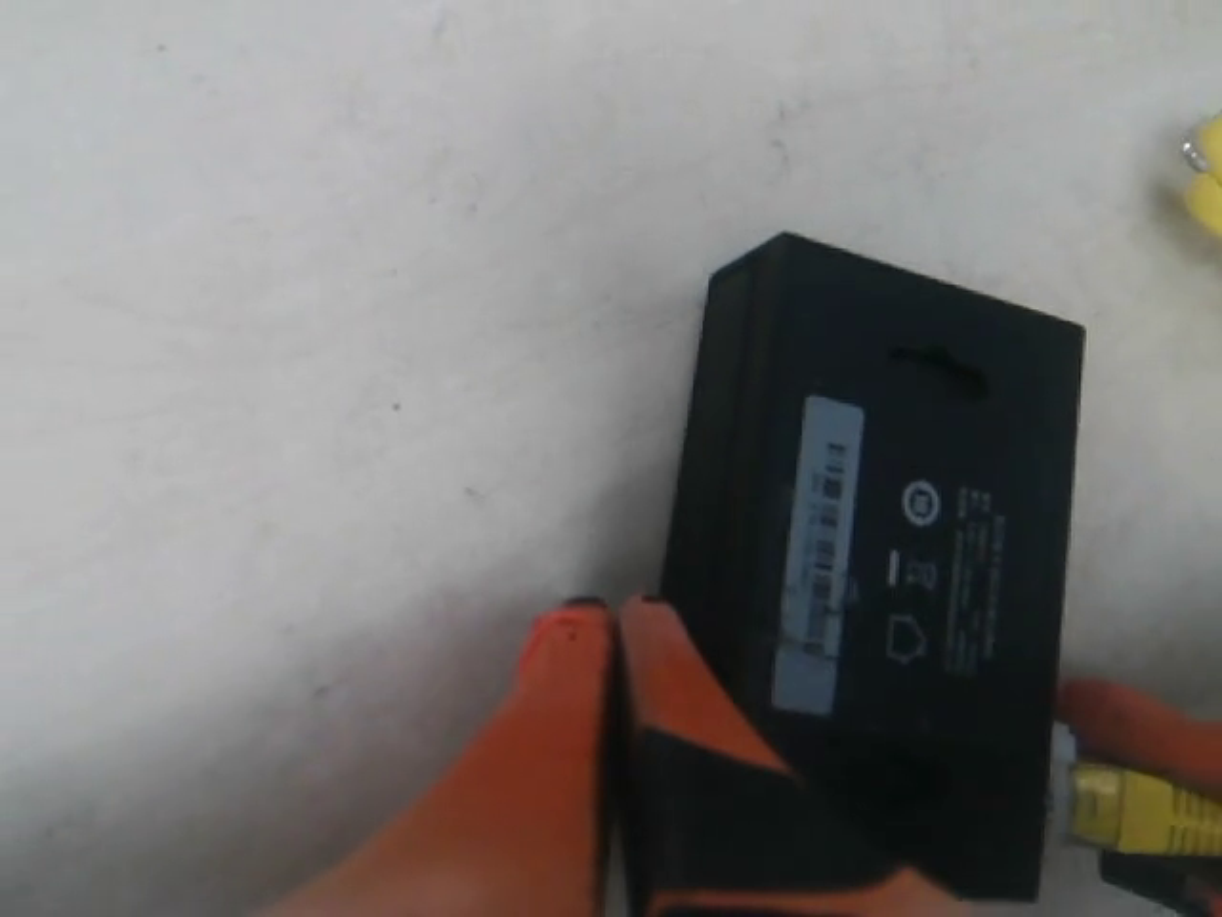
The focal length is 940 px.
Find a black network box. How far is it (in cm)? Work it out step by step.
Pixel: (863, 577)
Endpoints: (669, 549), (1065, 582)
Apparent size = √((1065 - 669)² + (582 - 549)²) = 397 px
Real size ≈ 5.8 cm
Distance = focal length · real size / apparent size = 940 · 5.8 / 397 = 13.7 cm
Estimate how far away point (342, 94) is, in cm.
13.2
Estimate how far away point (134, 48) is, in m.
0.122
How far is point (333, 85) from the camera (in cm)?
13.2
